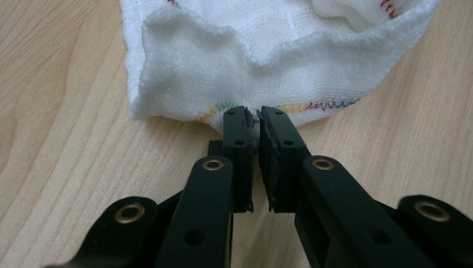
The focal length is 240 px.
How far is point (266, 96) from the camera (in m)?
0.102
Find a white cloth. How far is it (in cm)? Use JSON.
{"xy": [296, 56], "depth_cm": 9.5}
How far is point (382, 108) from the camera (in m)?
0.115
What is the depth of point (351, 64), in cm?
9.4
